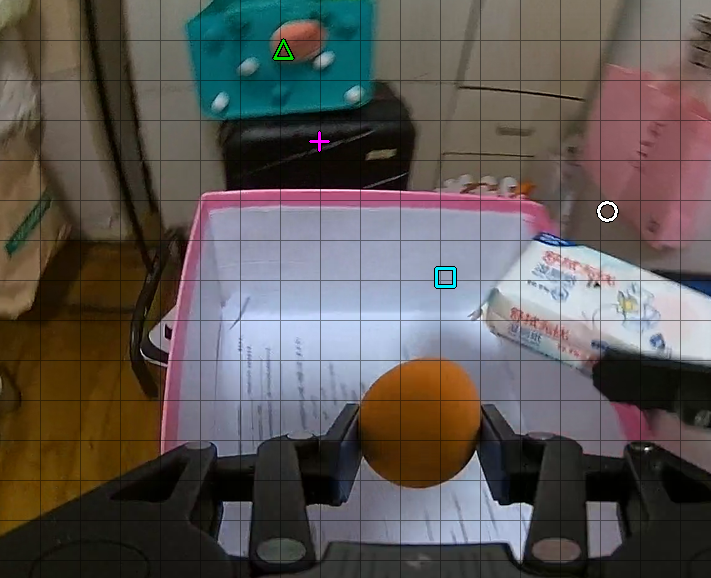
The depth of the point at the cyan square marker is 316 millimetres.
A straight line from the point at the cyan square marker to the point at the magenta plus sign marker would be 529 millimetres long.
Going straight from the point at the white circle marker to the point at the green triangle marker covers 763 millimetres.
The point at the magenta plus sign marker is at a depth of 770 millimetres.
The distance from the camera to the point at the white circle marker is 938 millimetres.
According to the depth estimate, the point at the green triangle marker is 636 millimetres from the camera.
